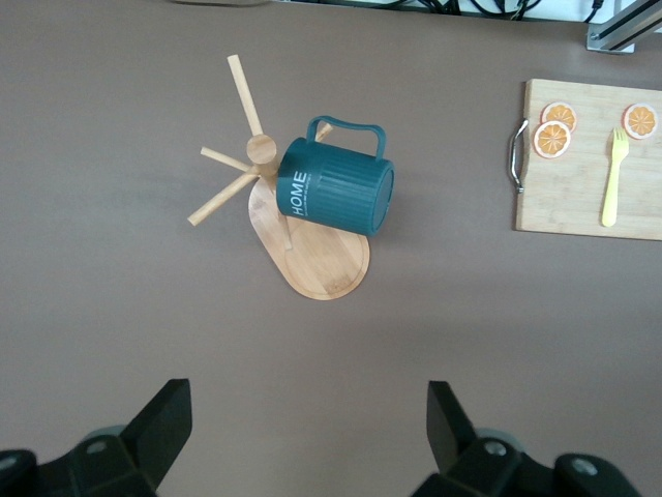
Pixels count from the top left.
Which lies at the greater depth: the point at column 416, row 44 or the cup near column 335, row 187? the point at column 416, row 44
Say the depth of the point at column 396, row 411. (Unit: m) roughly 0.638 meters
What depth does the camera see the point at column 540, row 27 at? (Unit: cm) roughly 63.7 centimeters
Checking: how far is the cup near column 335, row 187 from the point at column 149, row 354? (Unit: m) roughly 0.425 meters
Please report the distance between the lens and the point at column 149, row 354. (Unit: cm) roughly 60.3 centimeters
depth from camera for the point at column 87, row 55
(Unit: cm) roughly 58.2 centimeters
